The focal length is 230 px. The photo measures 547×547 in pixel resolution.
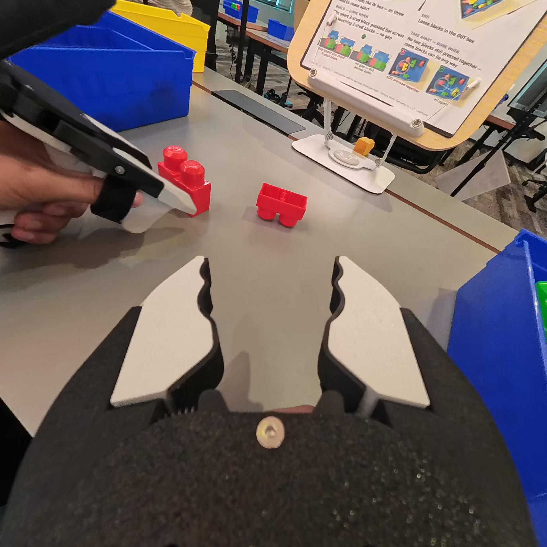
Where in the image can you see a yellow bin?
(165, 29)

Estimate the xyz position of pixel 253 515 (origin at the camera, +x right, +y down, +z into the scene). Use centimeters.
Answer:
(-0.3, 4.1, 3.9)

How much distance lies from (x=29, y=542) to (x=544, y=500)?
0.178 meters

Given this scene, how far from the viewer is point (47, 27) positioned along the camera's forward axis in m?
0.127

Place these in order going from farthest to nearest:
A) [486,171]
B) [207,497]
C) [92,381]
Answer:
[486,171]
[92,381]
[207,497]

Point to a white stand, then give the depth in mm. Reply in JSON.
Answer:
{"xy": [346, 159], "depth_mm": 513}

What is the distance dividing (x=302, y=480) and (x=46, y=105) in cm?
22.0

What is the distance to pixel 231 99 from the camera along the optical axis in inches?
24.03

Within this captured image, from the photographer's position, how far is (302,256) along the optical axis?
11.62 inches

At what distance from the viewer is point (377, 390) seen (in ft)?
0.199

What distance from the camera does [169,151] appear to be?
0.261 m

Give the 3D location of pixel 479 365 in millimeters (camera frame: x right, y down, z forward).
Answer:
(170, 76, 190)

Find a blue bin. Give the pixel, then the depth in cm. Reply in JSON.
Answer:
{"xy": [97, 74], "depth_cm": 29.6}

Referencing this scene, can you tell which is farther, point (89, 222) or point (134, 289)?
point (89, 222)

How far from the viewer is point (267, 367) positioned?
0.642 feet

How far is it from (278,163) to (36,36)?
357 millimetres

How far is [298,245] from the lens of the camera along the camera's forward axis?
12.07 inches

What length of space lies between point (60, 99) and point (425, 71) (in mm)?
462

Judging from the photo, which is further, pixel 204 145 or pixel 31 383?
pixel 204 145

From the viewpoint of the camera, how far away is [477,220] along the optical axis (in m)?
0.510
